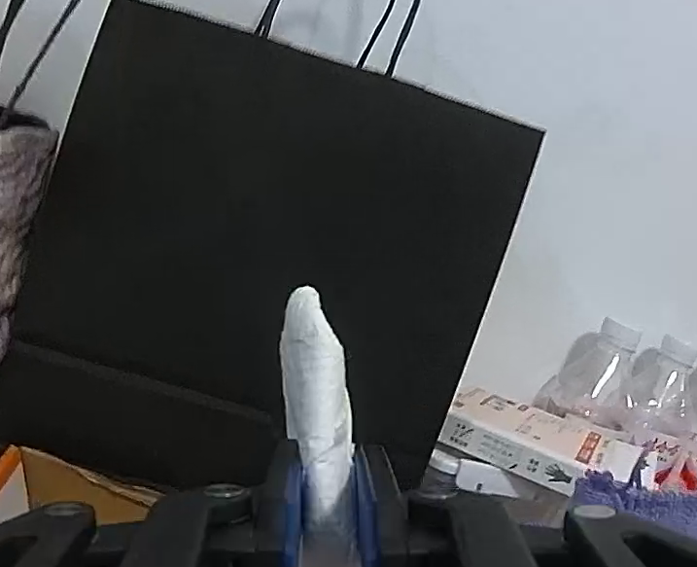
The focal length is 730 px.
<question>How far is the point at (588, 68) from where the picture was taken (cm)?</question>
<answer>approximately 51 cm</answer>
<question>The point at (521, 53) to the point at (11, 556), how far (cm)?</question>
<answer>approximately 49 cm</answer>
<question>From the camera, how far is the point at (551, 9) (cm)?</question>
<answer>approximately 49 cm</answer>
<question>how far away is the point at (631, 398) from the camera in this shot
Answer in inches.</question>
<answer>approximately 22 in</answer>
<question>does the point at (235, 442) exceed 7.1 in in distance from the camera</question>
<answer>yes</answer>
